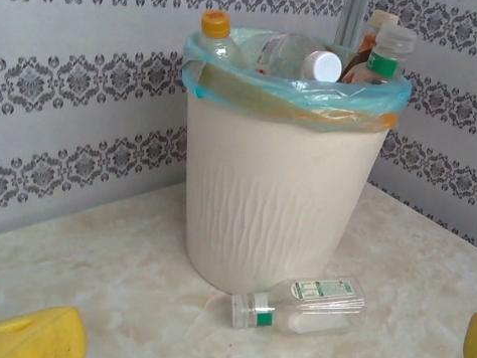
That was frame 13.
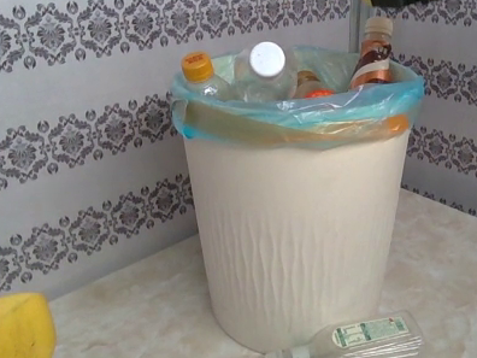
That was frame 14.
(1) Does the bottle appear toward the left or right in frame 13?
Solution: right
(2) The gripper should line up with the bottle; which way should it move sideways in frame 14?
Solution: right
